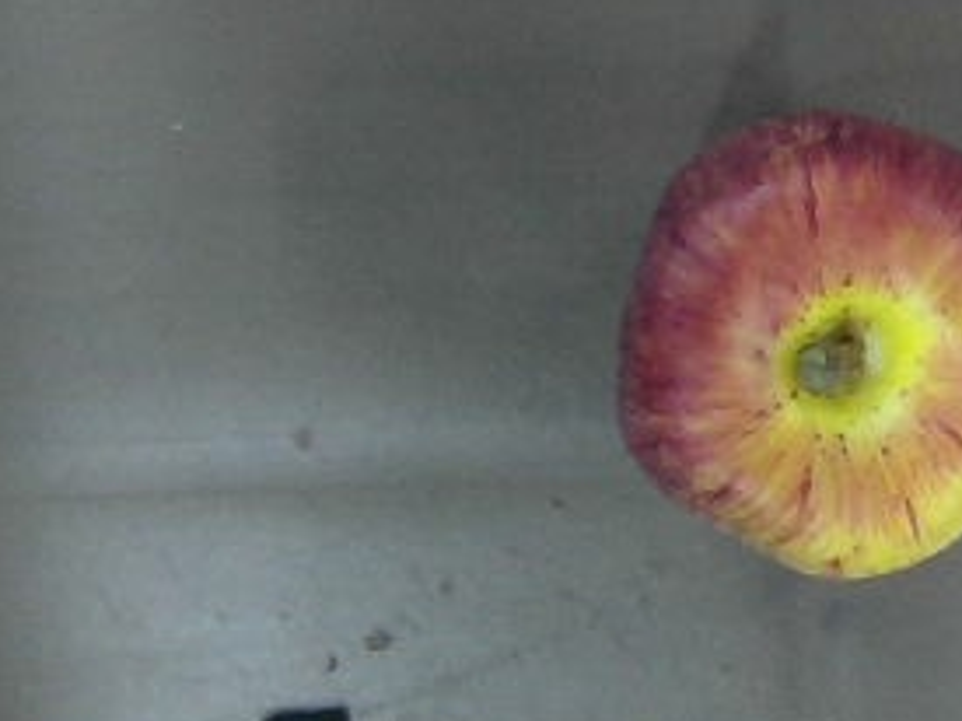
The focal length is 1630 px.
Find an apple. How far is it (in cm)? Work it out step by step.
Pixel: (834, 302)
Edges: (759, 549), (900, 127)
Span in pixels = √((900 − 759)² + (549 − 127)²) = 445 px
Actual span ≈ 6.5 cm
Depth = focal length × actual span / span in pixels = 1630 × 6.5 / 445 = 23.8 cm
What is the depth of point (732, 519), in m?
0.238
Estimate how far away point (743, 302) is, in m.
0.233
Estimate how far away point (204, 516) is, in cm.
29.8
